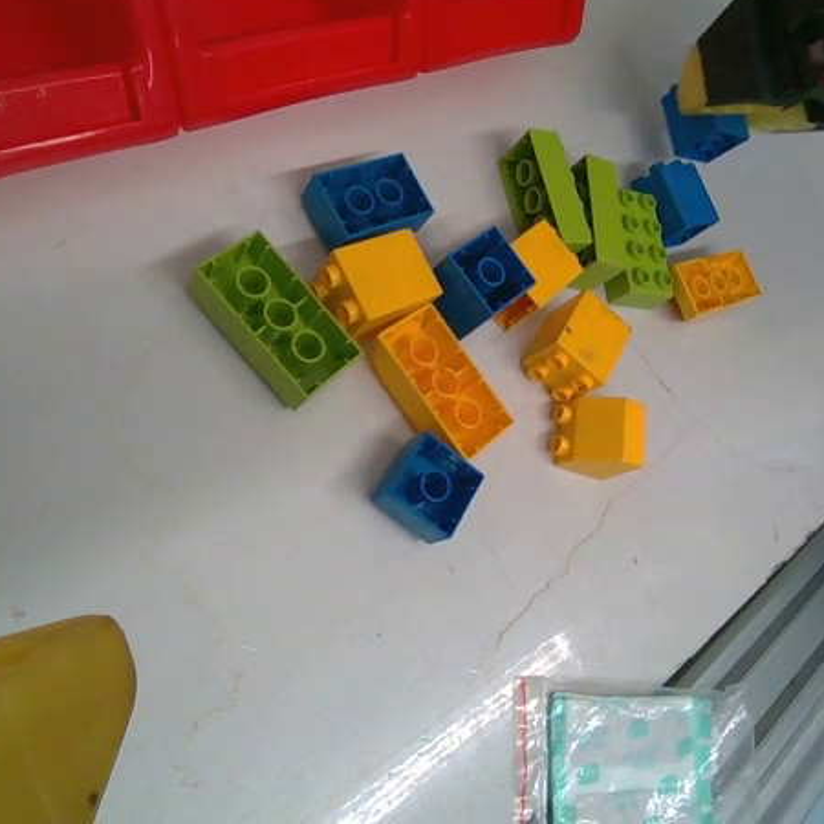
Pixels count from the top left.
Operator: To head to the small blue brick seen at (425,493), should the long lime green brick seen at (246,288) move down or up in the image?
Robot: down
Operator: left or right: which way does the long lime green brick seen at (246,288) go to reach the orange-yellow brick seen at (433,379)?
Robot: right
Operator: Looking at this image, is the orange-yellow brick seen at (433,379) narrow enough for a gripper whose fingers open to 1 inch?
Robot: no
Operator: To bring the small blue brick seen at (425,493) to the long lime green brick seen at (246,288), is the motion to the right or to the left in the image?
Robot: left
